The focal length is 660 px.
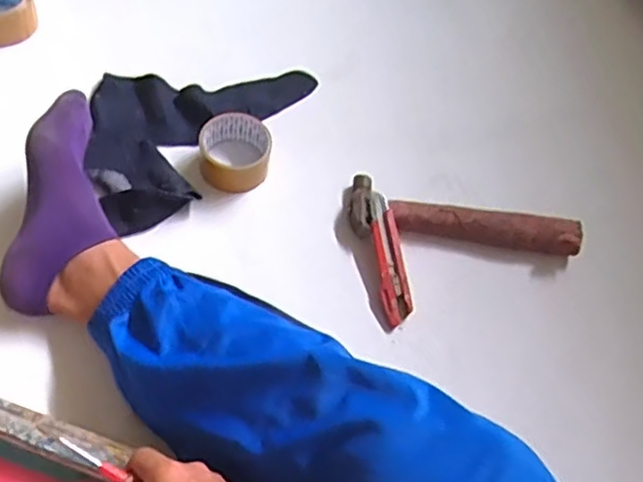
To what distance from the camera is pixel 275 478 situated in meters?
0.512

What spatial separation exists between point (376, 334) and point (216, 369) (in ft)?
0.708

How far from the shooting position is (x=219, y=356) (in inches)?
21.68

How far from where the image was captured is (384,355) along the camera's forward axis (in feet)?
2.291

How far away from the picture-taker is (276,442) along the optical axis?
1.699 feet

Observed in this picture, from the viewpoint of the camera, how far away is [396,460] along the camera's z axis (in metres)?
0.471

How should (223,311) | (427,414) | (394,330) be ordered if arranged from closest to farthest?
(427,414) → (223,311) → (394,330)

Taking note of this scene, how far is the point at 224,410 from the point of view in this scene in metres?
0.539

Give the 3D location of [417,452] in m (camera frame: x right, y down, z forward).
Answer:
(0.067, 0.150, 0.472)

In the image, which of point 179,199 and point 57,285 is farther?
point 179,199

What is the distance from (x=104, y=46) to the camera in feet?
2.886

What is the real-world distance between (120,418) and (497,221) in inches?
17.62

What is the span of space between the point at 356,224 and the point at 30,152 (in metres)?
0.352

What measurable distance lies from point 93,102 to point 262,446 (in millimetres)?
490

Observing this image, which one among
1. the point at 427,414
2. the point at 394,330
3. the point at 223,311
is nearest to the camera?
the point at 427,414

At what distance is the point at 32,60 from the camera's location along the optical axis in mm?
828

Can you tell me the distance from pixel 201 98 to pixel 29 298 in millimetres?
337

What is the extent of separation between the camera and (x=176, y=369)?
1.813 ft

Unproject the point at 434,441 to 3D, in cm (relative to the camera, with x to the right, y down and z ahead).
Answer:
(7.9, 14.2, 47.6)

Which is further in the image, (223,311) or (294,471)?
(223,311)

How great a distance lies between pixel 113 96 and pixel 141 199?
16.5 cm

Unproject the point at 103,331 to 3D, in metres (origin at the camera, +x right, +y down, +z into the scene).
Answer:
(-0.203, 0.084, 0.598)

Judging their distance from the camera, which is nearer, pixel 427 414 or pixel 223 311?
pixel 427 414
